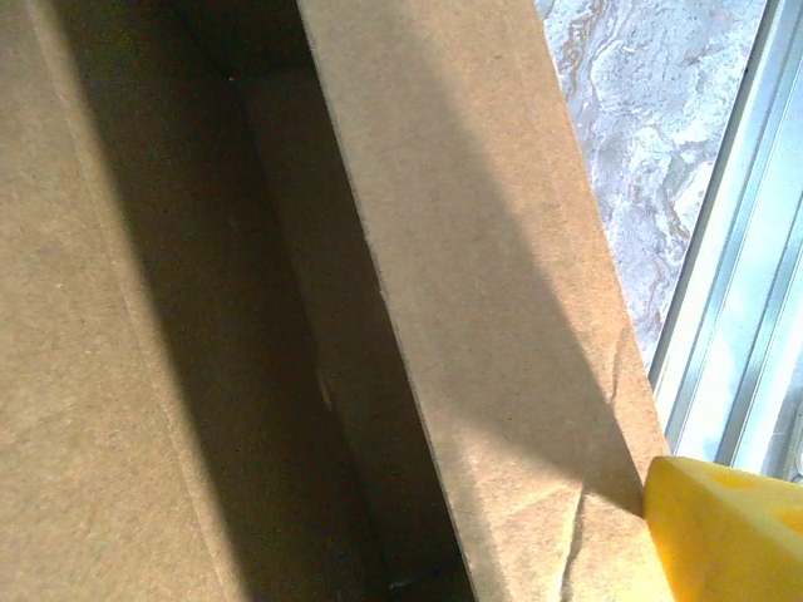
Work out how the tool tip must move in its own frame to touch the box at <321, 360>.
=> 1.7 inches to the left, 2.2 inches down, 5.3 inches forward.
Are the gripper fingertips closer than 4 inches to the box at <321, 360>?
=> No.
